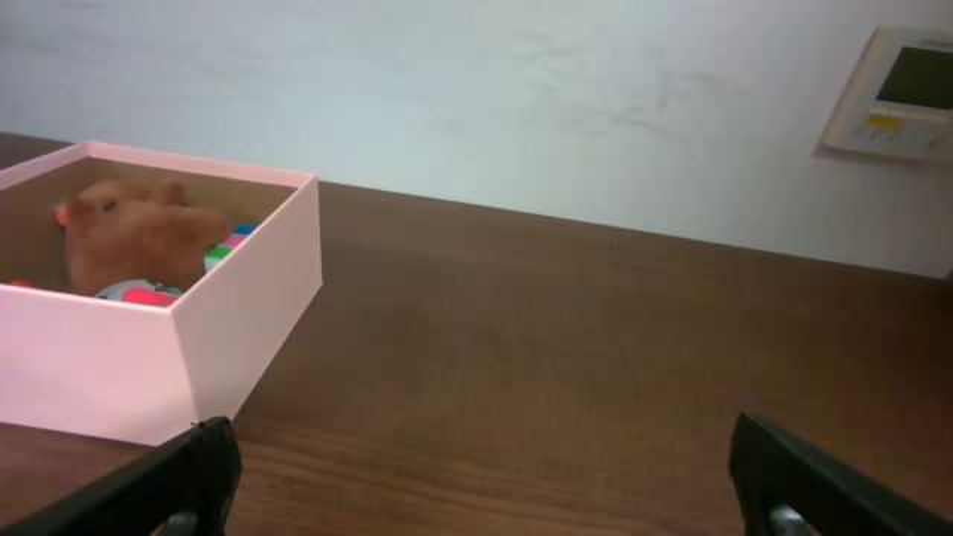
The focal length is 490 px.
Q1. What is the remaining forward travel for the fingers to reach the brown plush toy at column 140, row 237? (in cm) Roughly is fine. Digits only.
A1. 23

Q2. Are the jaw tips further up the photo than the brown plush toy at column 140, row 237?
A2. Nope

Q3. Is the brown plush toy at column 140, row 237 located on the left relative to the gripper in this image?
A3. Yep

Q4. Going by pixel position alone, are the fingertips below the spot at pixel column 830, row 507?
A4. Nope

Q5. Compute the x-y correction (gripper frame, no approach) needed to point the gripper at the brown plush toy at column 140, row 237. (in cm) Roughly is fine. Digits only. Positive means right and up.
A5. [-23, -5]

